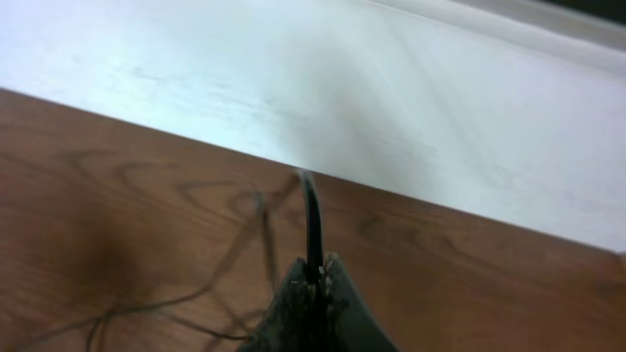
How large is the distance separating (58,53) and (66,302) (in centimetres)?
37.4

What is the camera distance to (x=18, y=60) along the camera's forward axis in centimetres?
51.6

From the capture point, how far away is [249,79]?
0.457 metres

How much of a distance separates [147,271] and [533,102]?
598 millimetres

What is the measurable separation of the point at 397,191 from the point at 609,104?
334 mm

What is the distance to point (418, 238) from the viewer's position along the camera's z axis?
600mm

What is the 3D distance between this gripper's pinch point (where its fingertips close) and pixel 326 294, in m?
0.026

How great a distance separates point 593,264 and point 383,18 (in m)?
0.671

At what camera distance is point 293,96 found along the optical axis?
0.467 m

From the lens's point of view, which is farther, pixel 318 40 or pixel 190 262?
pixel 190 262

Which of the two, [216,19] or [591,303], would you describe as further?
[591,303]

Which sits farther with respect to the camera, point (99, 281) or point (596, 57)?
point (99, 281)

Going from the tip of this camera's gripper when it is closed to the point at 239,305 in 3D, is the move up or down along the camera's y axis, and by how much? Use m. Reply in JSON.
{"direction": "down", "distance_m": 0.168}

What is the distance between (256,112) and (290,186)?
16.3cm

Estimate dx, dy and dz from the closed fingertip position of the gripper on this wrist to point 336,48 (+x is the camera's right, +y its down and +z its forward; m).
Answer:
(0.033, -0.190, 0.293)

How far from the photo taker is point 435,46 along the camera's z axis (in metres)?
0.363

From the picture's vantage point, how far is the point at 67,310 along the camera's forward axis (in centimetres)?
44.9

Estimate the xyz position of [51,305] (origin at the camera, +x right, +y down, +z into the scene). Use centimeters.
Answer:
(-36.9, 18.7, 44.8)

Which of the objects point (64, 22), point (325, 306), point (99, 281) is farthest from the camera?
point (99, 281)

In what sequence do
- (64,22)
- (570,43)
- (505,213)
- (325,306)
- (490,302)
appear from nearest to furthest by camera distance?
(325,306), (570,43), (64,22), (490,302), (505,213)

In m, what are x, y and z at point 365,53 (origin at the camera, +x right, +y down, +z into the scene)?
(0.067, -0.148, 0.387)

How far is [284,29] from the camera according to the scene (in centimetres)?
37.9

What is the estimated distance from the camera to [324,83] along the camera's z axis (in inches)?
17.21

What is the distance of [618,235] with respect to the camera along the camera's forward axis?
0.611 metres

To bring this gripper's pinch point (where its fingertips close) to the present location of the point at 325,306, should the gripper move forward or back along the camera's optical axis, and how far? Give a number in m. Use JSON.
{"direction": "back", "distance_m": 0.029}

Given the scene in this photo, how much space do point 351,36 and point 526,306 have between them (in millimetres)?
562

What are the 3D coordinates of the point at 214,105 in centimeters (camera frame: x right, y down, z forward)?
(-15.5, -11.3, 51.6)
